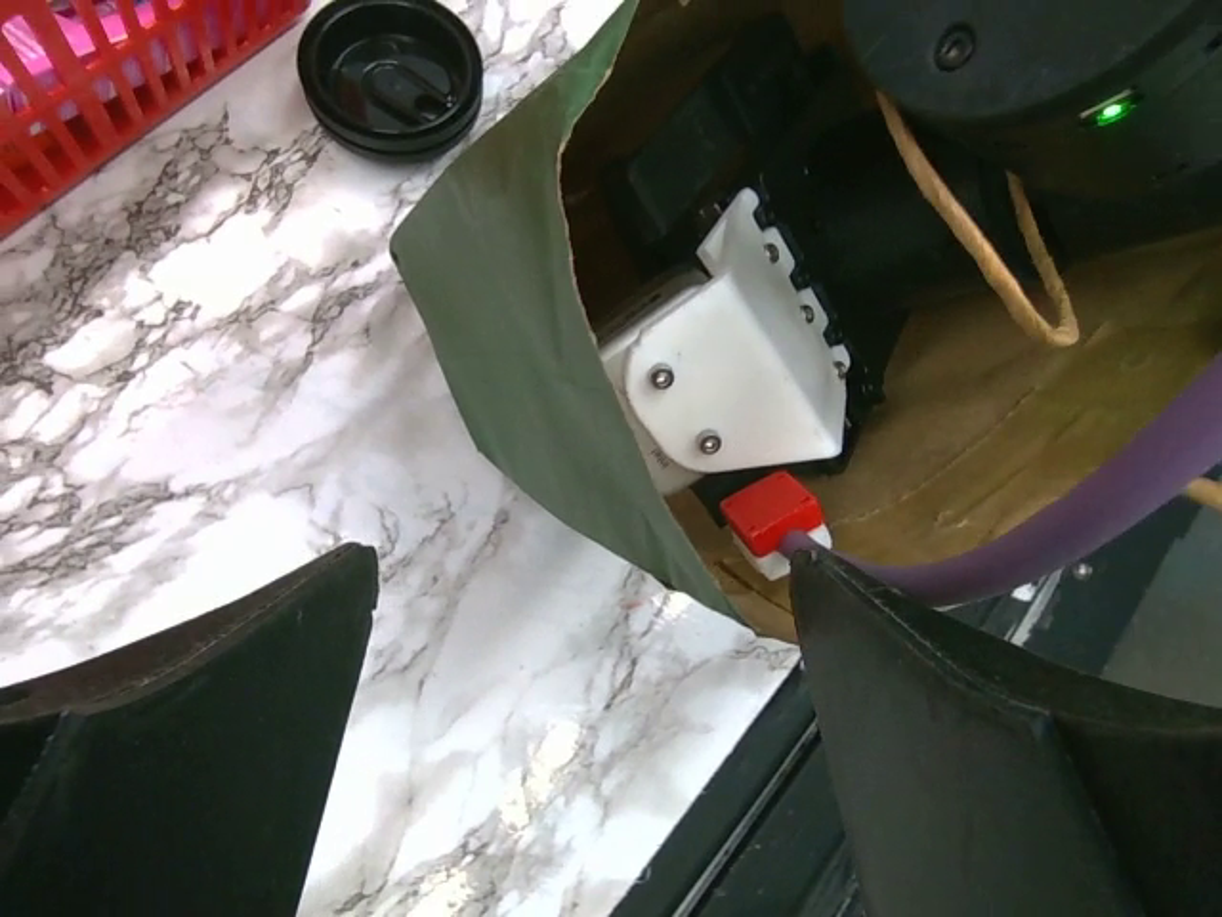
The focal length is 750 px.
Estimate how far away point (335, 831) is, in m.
0.341
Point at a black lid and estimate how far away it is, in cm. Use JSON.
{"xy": [388, 67], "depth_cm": 39.0}
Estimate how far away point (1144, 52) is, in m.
0.098
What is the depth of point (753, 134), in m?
0.200
